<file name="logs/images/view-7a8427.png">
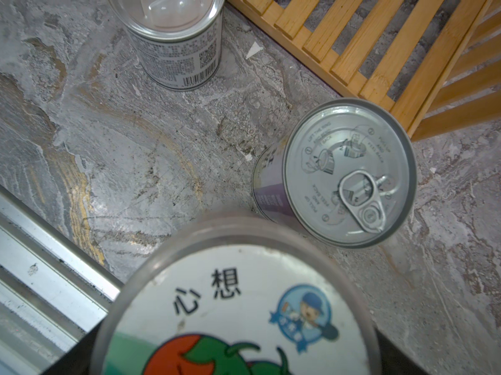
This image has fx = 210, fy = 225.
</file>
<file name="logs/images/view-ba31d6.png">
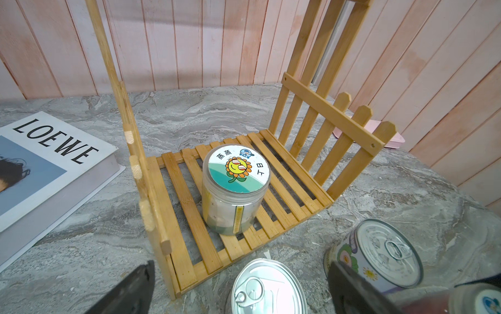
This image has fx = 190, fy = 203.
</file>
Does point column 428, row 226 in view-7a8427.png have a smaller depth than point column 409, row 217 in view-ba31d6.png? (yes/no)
yes
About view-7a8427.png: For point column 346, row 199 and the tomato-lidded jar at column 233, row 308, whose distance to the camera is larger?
point column 346, row 199
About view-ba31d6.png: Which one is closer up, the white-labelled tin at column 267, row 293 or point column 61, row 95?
the white-labelled tin at column 267, row 293
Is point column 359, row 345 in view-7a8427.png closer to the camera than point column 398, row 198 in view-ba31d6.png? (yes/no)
yes
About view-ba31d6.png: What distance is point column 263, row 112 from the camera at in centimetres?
roughly 52.8 cm
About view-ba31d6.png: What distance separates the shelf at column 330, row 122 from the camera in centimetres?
roughly 30.2 cm
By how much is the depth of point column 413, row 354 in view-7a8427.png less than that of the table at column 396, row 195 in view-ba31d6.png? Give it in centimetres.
20.1 cm
